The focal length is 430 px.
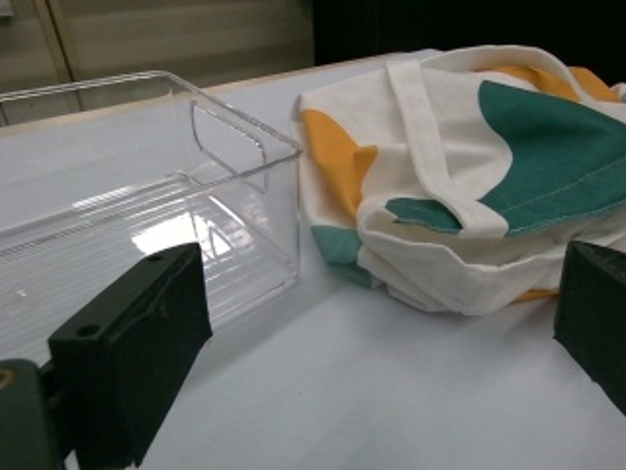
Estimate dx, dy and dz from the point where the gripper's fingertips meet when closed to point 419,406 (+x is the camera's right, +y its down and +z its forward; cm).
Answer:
(2.8, 6.5, 6.4)

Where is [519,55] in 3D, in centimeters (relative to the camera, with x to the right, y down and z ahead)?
(15.4, -13.3, 30.5)

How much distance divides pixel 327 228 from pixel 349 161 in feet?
0.142

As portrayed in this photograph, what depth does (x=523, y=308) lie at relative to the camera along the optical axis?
222mm

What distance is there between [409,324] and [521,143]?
0.429ft

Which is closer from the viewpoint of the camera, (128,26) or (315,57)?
(128,26)

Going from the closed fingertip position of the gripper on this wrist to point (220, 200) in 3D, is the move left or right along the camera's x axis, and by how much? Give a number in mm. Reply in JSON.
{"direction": "left", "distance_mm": 56}

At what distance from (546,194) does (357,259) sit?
0.107 meters

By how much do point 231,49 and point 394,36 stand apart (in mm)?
451

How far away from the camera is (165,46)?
1.104 meters

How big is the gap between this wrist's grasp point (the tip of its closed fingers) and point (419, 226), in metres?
0.092

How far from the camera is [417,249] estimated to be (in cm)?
19.0

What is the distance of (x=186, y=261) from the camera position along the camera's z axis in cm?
8.7

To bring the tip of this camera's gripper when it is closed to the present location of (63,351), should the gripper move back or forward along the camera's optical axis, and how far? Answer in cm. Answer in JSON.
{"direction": "back", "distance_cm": 4.9}

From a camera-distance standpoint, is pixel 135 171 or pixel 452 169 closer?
pixel 452 169

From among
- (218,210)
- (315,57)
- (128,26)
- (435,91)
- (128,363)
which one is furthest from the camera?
(315,57)

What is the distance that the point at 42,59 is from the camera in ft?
3.197

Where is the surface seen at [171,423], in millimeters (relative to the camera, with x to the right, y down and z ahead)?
(-55, 74, 170)

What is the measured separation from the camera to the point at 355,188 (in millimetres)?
239

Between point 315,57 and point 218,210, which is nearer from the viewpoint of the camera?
point 218,210

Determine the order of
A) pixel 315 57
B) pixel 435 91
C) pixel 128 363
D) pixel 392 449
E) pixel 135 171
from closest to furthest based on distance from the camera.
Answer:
pixel 128 363 → pixel 392 449 → pixel 435 91 → pixel 135 171 → pixel 315 57

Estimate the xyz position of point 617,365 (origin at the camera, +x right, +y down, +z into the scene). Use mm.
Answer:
(55, 24, 73)

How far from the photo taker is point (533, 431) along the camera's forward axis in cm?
16.8

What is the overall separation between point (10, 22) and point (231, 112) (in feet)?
3.169

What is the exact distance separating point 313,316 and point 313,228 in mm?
50

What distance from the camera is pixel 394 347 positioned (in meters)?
0.201

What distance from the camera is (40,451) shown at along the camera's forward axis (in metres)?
0.049
